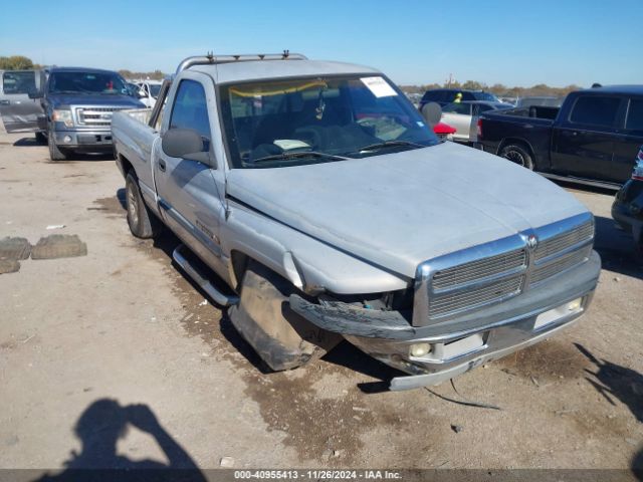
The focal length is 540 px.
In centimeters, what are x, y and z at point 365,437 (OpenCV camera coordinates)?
(25, 110, 306)

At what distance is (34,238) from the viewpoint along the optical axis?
21.2 ft

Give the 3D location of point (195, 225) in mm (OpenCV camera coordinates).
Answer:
(-970, -120, 4191)

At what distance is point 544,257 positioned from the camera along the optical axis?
3008mm

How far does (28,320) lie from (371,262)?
10.6ft

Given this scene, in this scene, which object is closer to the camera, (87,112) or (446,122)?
(87,112)

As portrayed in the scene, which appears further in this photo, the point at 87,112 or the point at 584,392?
the point at 87,112

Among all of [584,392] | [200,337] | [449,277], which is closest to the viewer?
[449,277]

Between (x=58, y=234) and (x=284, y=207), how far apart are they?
14.9ft

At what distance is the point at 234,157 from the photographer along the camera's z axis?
3.66 m

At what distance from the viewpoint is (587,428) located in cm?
311

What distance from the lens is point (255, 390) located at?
11.5 ft

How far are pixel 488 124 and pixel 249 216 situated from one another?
8.05 meters

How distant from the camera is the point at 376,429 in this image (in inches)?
123

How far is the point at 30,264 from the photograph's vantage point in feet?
18.7

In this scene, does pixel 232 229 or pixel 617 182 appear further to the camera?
pixel 617 182

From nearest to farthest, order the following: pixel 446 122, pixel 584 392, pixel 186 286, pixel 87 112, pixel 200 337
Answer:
pixel 584 392 < pixel 200 337 < pixel 186 286 < pixel 87 112 < pixel 446 122

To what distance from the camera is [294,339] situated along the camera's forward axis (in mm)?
3266

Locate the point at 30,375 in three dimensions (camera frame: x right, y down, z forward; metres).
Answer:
(-1.97, 0.91, 3.69)

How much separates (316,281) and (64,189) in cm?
776

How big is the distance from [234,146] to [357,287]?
156 cm

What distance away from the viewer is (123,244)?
6348mm

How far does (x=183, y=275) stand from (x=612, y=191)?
7352mm
